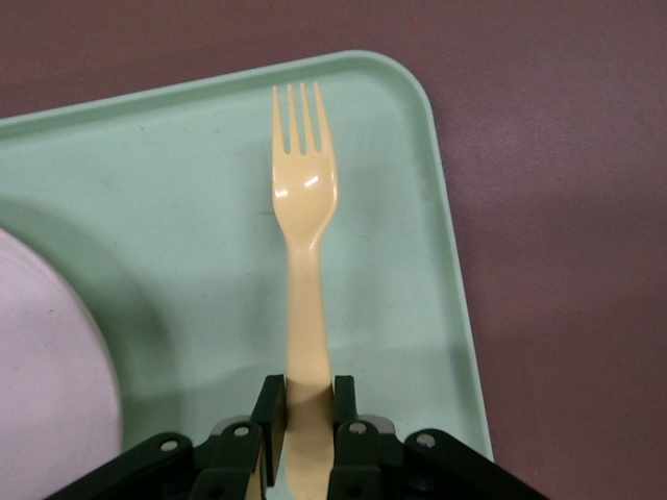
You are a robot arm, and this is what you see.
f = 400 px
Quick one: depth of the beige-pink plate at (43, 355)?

0.193 meters

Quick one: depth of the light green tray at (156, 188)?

0.190 meters

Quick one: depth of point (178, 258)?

0.192 meters

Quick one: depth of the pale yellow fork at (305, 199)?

0.156 meters

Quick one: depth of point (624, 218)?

0.195 meters

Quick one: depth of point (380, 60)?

0.178 meters

